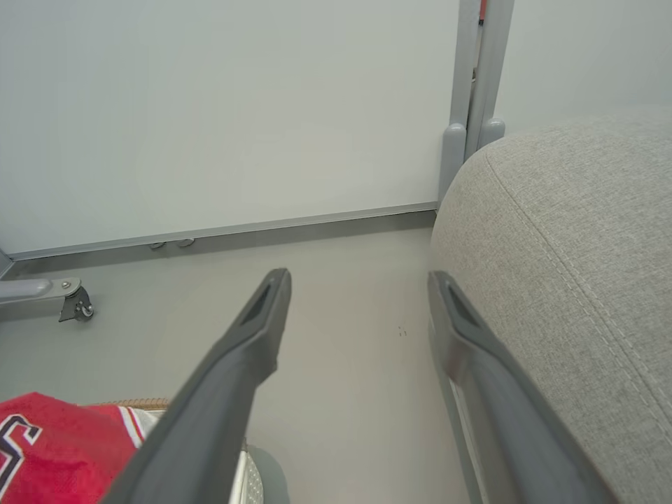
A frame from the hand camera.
<question>Checking: how far is the wheeled metal frame leg at (23, 290) from my camera right now? A rough figure will do.</question>
<answer>635 mm.</answer>
<question>Find the depth of the jersey at (3, 444). A rough figure will do.</question>
<answer>203 mm.</answer>
<question>Of the surface at (371, 184) and the grey seat at (598, 279), which has the smaller depth?</question>
<answer>The grey seat at (598, 279).</answer>
